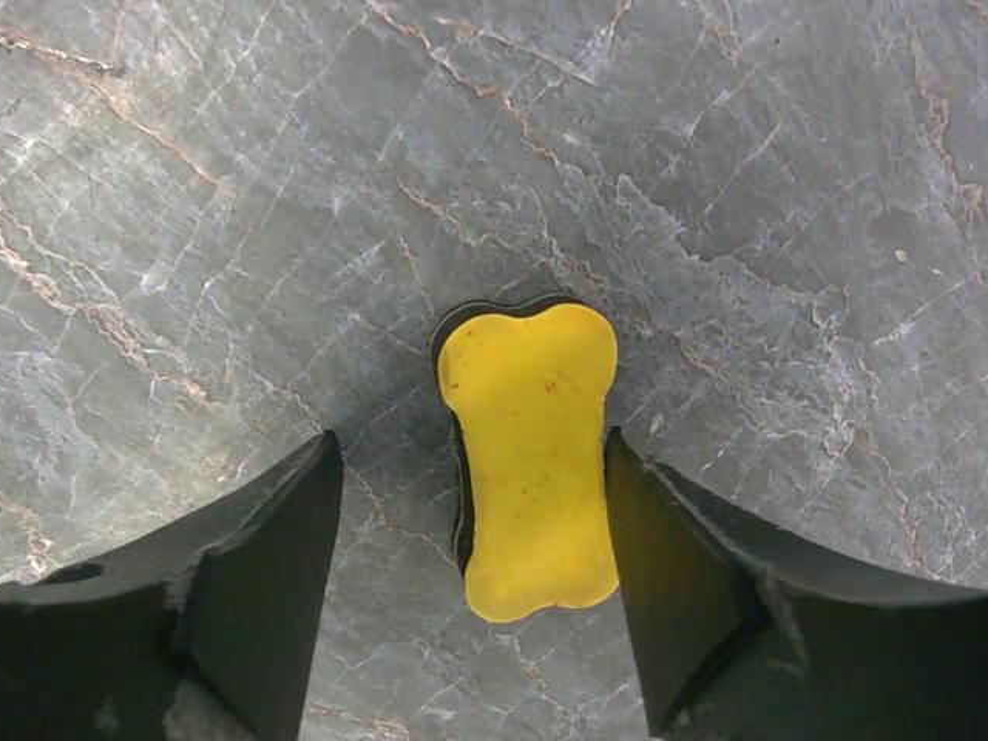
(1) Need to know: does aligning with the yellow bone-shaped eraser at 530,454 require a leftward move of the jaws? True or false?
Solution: false
